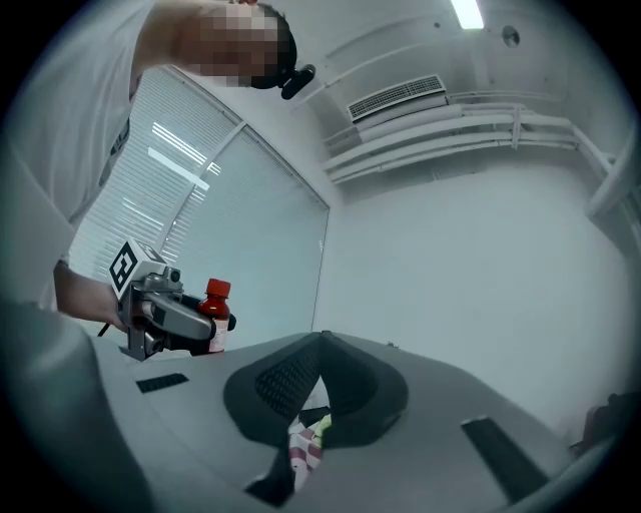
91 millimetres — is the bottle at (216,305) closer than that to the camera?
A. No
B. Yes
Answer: A. No
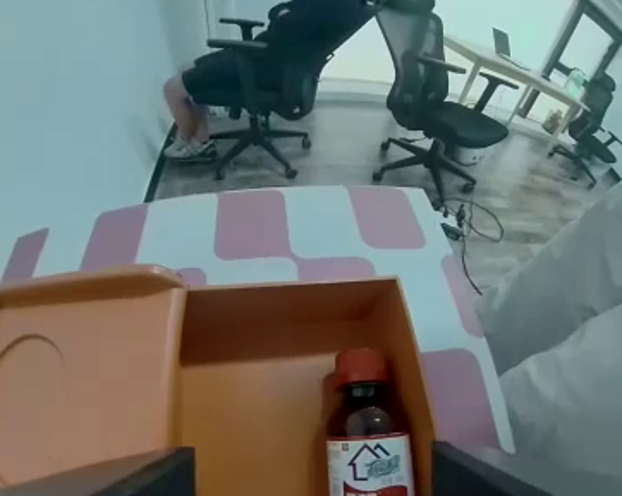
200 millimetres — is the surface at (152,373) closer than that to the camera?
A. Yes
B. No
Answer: A. Yes
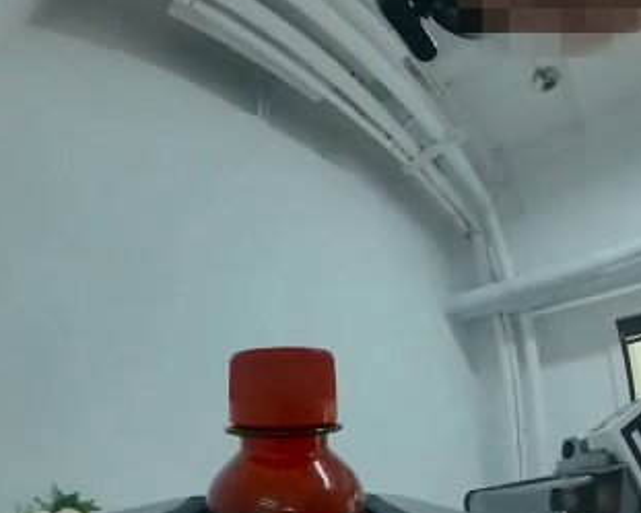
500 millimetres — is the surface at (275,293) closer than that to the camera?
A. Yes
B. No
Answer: B. No
